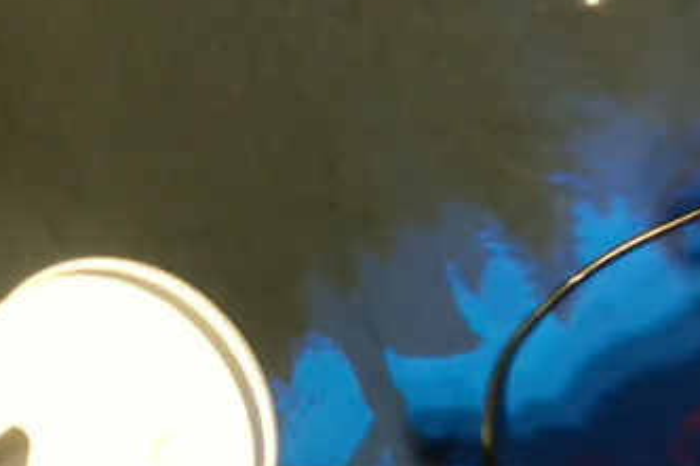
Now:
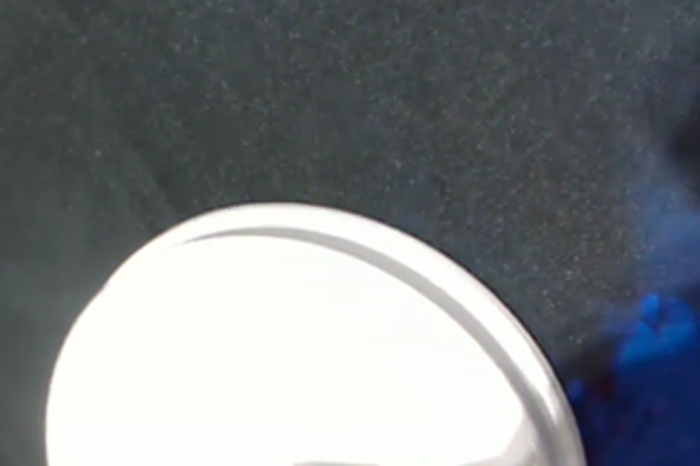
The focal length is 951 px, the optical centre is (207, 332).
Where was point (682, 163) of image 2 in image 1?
[329, 263]
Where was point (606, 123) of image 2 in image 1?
[294, 236]
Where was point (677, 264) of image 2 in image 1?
[326, 317]
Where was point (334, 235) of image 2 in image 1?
[147, 279]
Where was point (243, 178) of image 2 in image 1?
[101, 239]
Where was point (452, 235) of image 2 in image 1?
[215, 287]
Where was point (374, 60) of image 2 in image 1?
[179, 183]
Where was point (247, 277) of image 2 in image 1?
[95, 297]
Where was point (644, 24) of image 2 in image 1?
[313, 188]
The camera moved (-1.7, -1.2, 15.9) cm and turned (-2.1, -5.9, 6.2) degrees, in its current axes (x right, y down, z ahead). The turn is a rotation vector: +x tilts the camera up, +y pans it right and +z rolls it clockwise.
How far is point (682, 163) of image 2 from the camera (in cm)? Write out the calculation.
Same point in image 1: (329, 263)
Lens distortion: small
Corrected for the turn = (329, 263) rotated by (2.1, 5.9, -6.2) degrees = (420, 208)
Parallax in x = 420 - 682 = -262 px
Pixels from centre = 420 - 207 = 213 px
Depth = (focal length * move right - pixels from centre * move ahead) / parallax = (951 * (-1.7) - 213 * 15.9) / (-262) = (-1616.7 - 3386.7) / (-262) = -5003.4 / (-262) = 19.1 cm
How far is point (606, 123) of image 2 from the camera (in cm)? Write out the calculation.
Same point in image 1: (294, 236)
Lens distortion: small
Corrected for the turn = (294, 236) rotated by (2.1, 5.9, -6.2) degrees = (381, 185)
Parallax in x = 381 - 606 = -225 px
Pixels from centre = 381 - 207 = 174 px
Depth = (focal length * move right - pixels from centre * move ahead) / parallax = (951 * (-1.7) - 174 * 15.9) / (-225) = (-1616.7 - 2766.6) / (-225) = -4383.3 / (-225) = 19.5 cm
